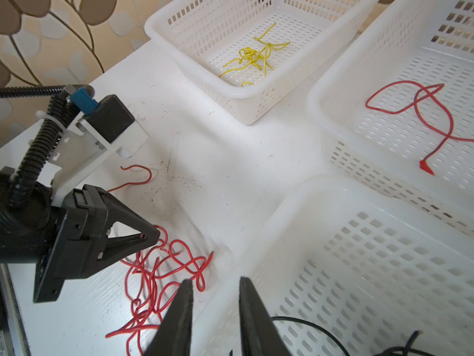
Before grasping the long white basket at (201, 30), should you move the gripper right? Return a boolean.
false
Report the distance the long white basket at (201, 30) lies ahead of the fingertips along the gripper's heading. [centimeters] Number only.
41.4
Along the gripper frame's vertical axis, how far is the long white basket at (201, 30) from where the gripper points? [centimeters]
up 14.7
